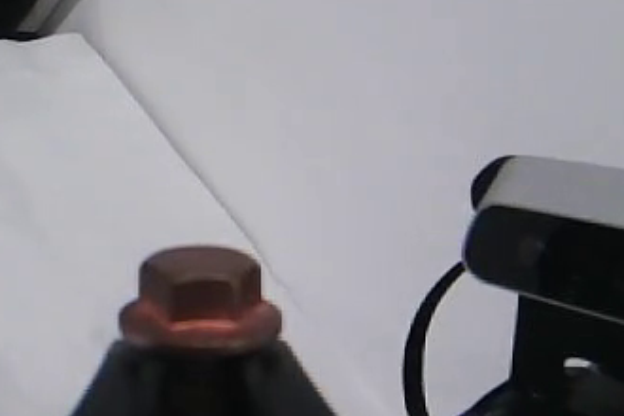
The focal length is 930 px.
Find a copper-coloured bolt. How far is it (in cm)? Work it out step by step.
Location: (199, 303)
Edge pixels: (198, 351), (206, 247)
Apparent size = √((206 − 198)² + (351 − 247)²) = 104 px
Physical size ≈ 1.2 cm
Distance = focal length × physical size / apparent size = 930 × 1.2 / 104 = 10.7 cm
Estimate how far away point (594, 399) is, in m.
0.231
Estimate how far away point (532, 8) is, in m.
0.721
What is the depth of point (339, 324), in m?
0.836
